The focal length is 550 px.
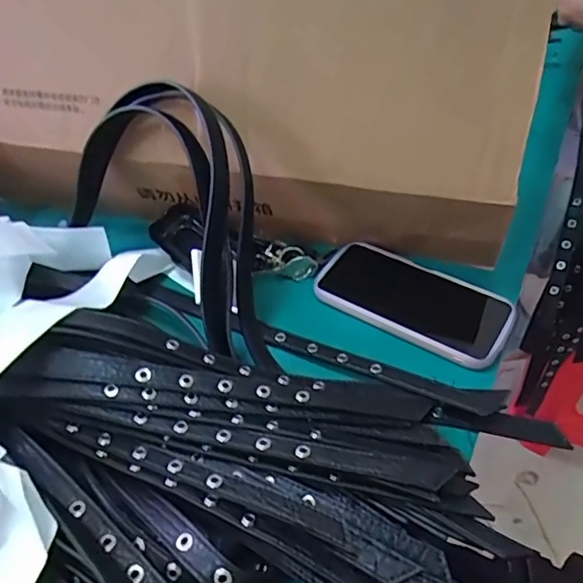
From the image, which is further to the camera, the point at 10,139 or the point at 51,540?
the point at 10,139

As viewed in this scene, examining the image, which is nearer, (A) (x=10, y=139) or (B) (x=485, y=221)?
(B) (x=485, y=221)

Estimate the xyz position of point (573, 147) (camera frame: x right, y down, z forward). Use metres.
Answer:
(0.453, -0.231, 0.890)

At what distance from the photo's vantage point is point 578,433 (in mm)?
1060

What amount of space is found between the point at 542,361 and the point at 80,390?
750mm

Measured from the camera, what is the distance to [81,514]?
0.351 m

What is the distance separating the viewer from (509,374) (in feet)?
4.366

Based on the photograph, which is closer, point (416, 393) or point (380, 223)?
point (416, 393)

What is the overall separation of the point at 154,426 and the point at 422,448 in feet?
0.625

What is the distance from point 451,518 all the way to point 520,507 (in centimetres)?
88.8

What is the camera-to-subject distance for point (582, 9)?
0.625 m

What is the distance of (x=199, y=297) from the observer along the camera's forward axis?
0.454m

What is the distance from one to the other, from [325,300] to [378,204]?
0.326 ft

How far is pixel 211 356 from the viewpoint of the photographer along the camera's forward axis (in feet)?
1.418

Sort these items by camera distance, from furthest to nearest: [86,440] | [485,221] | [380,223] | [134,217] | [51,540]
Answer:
[134,217], [380,223], [485,221], [86,440], [51,540]

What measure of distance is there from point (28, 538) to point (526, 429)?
0.348m

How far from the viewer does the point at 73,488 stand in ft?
1.199

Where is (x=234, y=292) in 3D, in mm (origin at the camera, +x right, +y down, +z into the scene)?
(-48, 1, 467)

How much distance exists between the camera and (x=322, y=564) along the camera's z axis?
1.087 ft

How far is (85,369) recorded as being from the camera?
406 millimetres

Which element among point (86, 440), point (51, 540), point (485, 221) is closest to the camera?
point (51, 540)

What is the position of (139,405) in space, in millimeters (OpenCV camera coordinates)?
(-109, 82, 398)

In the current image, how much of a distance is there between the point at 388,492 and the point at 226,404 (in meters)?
0.128
